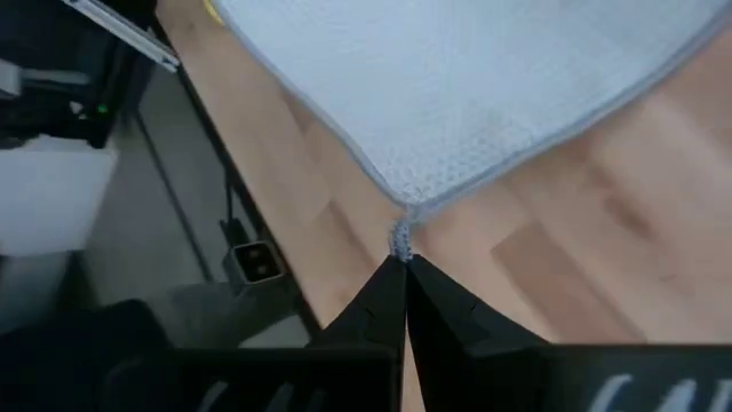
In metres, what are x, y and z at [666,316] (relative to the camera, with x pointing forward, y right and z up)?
(0.202, 0.162, -0.060)

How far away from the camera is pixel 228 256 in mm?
354

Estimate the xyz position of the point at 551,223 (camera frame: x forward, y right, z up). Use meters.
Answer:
(0.233, 0.114, -0.010)

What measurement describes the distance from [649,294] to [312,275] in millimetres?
265

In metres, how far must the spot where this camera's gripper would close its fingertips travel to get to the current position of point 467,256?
0.17

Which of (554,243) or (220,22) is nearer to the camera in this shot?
(554,243)

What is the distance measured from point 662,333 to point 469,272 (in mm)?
114

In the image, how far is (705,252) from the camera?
0.19m

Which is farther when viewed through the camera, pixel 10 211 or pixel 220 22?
pixel 10 211

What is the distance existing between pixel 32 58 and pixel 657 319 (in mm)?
791

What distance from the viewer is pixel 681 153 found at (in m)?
0.19

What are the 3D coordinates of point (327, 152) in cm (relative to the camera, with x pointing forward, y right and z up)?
(34.1, -4.1, 5.0)

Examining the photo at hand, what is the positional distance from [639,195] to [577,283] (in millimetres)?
62

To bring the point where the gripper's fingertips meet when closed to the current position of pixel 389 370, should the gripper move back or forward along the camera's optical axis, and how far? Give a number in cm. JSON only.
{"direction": "back", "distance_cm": 7.4}

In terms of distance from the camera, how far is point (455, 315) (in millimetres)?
68

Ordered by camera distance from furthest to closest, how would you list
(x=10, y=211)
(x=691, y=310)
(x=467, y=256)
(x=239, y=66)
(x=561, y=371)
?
(x=10, y=211), (x=239, y=66), (x=467, y=256), (x=691, y=310), (x=561, y=371)

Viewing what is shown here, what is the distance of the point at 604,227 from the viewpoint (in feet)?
0.71

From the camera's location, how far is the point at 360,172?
320 mm

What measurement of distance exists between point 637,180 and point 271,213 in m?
0.32

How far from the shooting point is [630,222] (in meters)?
0.21

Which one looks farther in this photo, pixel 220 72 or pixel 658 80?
pixel 220 72

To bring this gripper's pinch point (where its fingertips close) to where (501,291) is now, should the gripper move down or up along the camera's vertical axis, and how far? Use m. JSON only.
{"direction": "down", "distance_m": 0.039}

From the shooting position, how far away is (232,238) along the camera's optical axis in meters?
0.37

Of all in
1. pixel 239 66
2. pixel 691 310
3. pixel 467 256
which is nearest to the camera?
pixel 691 310

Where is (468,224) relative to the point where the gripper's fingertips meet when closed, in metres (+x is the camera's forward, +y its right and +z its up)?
(0.157, 0.059, 0.006)

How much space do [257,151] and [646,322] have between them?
362mm

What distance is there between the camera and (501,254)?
0.831 feet
